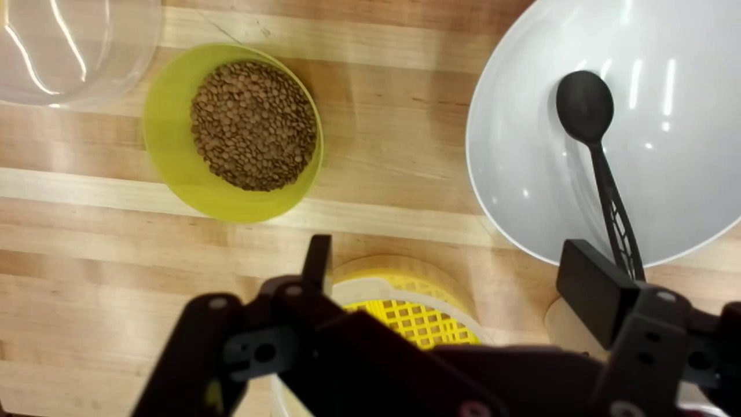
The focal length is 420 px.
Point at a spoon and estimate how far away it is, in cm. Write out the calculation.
Position in the image: (599, 162)
Endpoints: (578, 72), (610, 246)
Span in the image = √((610 - 578)² + (246 - 72)²) = 177 px
Physical span ≈ 11.5 cm
Distance from the camera = focal length × physical span / span in the image = 420 × 11.5 / 177 = 27.3 cm
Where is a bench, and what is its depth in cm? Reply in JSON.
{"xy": [394, 139], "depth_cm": 31.5}
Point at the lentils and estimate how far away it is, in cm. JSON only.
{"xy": [255, 127], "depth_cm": 30.5}
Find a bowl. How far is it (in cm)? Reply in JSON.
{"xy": [686, 162], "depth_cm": 27.5}
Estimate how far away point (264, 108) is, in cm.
30.1
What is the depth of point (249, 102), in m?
0.301
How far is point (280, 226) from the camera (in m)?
0.350
